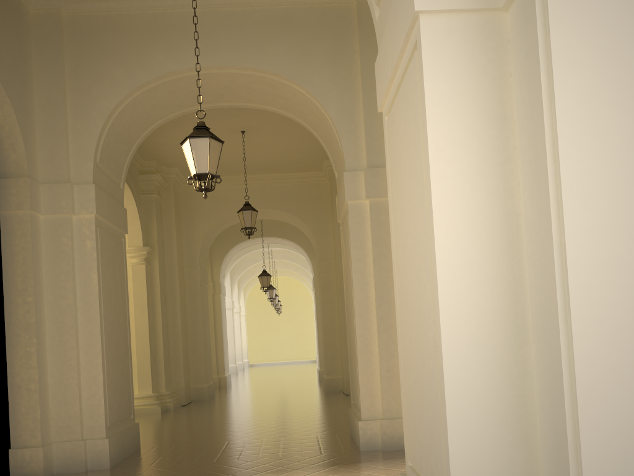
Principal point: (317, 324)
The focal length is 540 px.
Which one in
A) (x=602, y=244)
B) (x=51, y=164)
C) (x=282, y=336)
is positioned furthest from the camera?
(x=282, y=336)

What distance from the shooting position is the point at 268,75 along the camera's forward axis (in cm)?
802

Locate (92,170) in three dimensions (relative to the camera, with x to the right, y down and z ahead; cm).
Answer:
(-318, -218, 768)

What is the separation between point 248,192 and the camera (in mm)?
16290

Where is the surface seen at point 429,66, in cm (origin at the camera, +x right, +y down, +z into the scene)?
(69, -158, 332)

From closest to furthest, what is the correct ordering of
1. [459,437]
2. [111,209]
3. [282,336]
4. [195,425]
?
[459,437] → [111,209] → [195,425] → [282,336]

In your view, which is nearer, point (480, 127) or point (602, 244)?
point (602, 244)

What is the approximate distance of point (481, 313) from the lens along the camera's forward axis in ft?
10.8

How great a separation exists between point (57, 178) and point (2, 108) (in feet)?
3.42

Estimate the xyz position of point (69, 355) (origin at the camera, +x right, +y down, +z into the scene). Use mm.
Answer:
(-3420, 426, 7496)

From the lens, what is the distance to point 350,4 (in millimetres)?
7893

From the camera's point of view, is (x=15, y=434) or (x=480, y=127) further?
(x=15, y=434)

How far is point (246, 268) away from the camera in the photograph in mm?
29779

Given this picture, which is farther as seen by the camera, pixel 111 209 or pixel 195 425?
pixel 195 425

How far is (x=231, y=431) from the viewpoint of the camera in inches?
401

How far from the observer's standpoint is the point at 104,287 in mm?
7889

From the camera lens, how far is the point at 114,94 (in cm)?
773

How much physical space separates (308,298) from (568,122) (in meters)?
40.1

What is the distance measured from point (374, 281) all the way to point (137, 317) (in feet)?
27.2

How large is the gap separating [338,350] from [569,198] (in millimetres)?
13442

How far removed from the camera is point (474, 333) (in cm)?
328

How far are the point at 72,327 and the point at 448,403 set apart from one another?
19.6ft

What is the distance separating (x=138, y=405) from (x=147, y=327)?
6.48ft
